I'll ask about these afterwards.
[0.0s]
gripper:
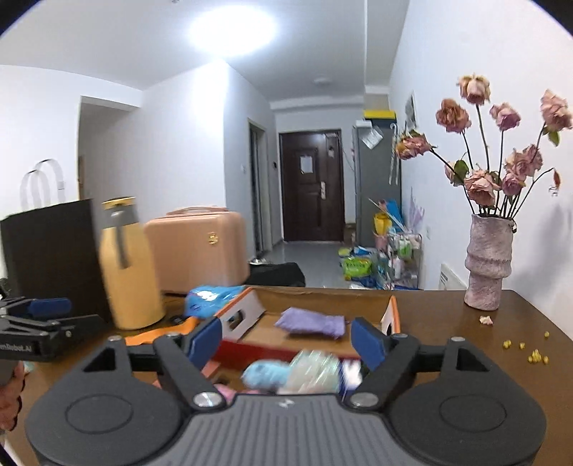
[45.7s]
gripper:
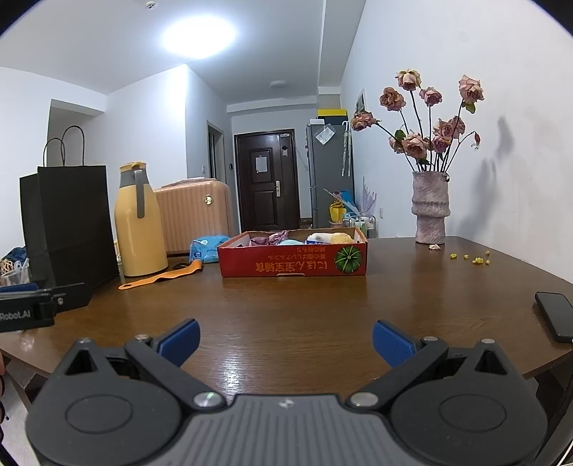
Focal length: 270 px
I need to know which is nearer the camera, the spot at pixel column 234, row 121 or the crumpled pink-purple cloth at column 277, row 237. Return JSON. {"value": "crumpled pink-purple cloth at column 277, row 237"}
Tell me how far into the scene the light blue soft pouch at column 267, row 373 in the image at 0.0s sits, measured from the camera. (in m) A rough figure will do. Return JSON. {"value_m": 0.3}
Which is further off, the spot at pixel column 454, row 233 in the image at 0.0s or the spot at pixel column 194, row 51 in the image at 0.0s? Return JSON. {"value": "spot at pixel column 194, row 51 in the image at 0.0s"}
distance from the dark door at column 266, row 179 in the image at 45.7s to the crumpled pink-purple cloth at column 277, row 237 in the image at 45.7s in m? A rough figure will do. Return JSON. {"value_m": 4.5}
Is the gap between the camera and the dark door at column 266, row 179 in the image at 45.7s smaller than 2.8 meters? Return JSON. {"value": false}
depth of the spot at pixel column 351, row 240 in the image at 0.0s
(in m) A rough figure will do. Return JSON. {"value_m": 4.6}
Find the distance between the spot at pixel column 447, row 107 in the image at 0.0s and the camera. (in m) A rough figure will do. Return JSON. {"value_m": 0.4}
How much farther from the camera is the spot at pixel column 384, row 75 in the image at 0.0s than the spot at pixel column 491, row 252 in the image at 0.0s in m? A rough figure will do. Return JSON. {"value_m": 2.2}
